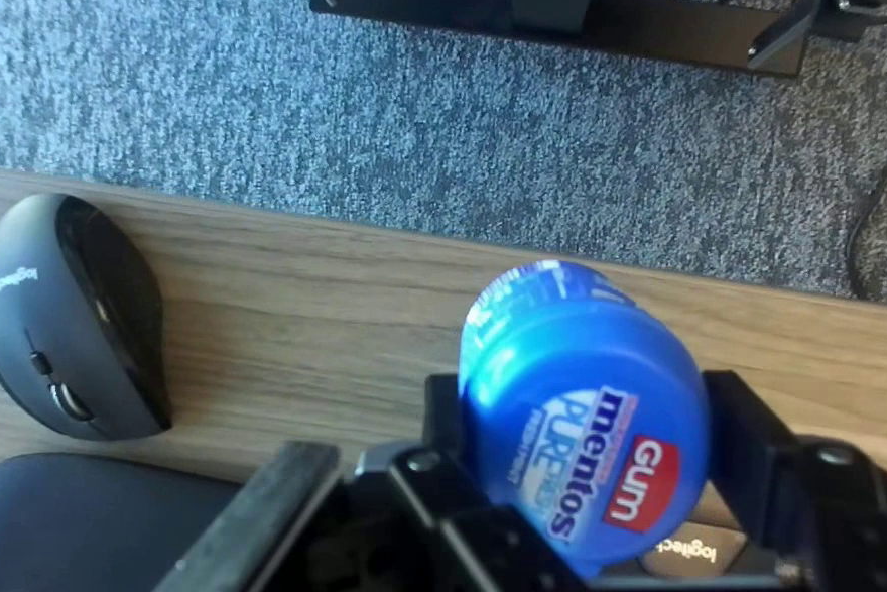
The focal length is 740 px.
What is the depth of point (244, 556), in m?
0.097
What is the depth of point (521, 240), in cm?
102.5
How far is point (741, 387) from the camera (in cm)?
15.3
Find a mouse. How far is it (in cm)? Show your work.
Location: (69, 289)
Endpoints: (61, 194), (79, 437)
Size in the image = √((79 − 61)² + (437 − 194)²) = 244 px
True size ≈ 9.9 cm
Depth = focal length × true size ÷ size in the image = 740 × 9.9 ÷ 244 = 30.0 cm
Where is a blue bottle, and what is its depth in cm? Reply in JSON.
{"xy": [580, 383], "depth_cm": 14.3}
